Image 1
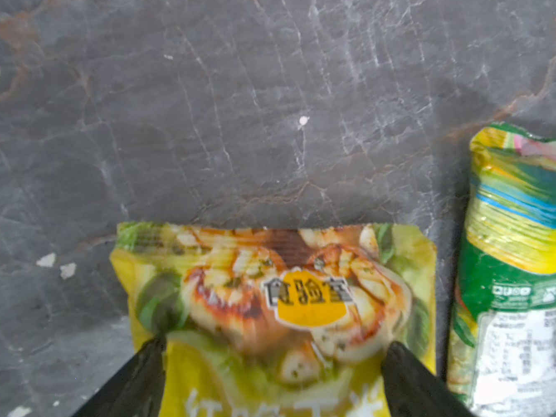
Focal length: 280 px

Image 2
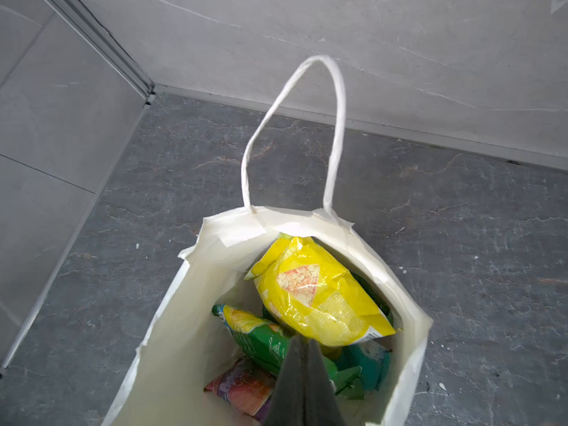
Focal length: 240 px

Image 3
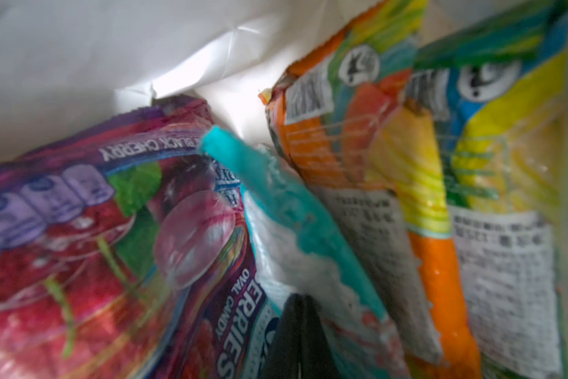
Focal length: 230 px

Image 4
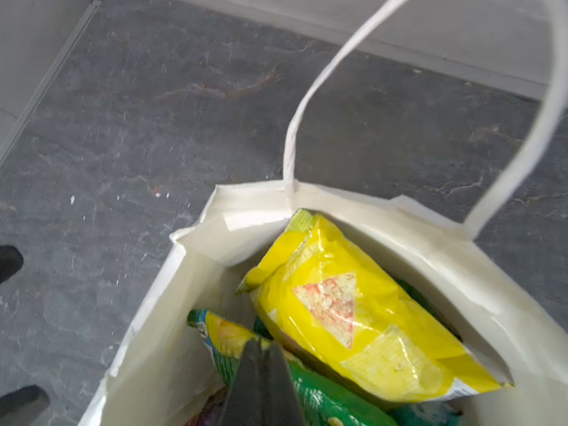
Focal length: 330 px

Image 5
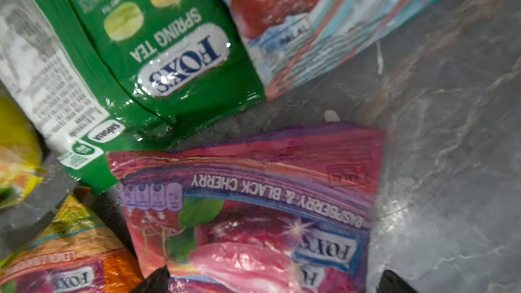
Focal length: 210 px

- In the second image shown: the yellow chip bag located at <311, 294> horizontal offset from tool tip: Right by 0.8cm.
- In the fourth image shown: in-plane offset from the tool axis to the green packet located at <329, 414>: Right by 3.9cm; down by 12.2cm.
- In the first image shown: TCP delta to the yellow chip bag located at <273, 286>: Right by 0.0cm; up by 2.3cm; forward by 0.5cm.
